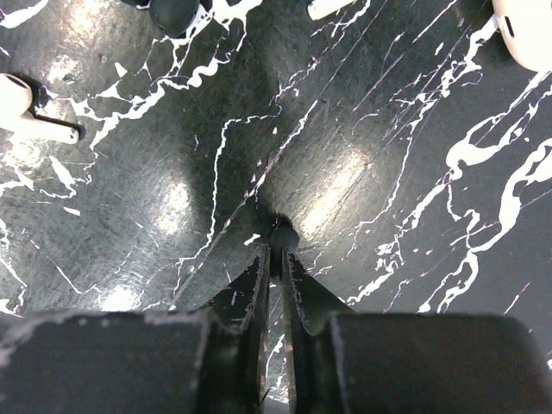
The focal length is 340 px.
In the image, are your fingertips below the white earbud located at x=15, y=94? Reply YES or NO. YES
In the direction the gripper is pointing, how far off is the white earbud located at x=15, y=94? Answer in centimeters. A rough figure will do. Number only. 2
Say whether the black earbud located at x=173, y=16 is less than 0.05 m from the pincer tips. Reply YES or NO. NO
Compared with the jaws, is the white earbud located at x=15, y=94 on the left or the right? left
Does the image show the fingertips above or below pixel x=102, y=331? above
